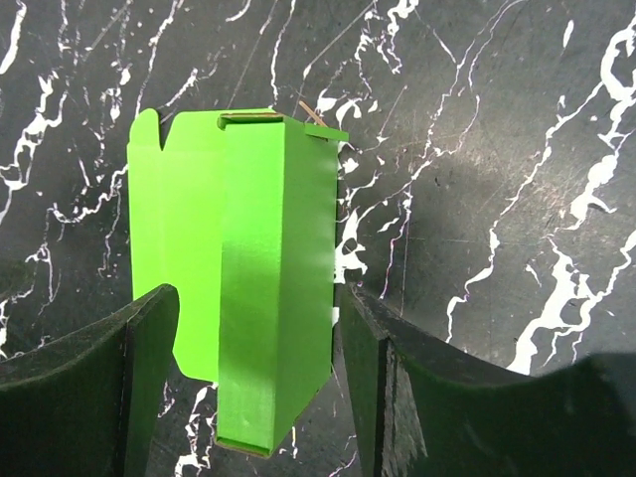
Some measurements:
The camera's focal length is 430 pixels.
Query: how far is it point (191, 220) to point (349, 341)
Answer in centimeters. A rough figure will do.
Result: 15cm
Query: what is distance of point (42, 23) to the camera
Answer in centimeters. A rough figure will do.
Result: 26cm
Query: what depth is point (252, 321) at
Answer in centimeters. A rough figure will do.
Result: 16cm
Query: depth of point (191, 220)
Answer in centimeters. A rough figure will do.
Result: 25cm
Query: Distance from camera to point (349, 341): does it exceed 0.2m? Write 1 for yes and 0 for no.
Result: 0
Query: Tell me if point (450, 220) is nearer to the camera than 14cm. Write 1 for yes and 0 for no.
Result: 0
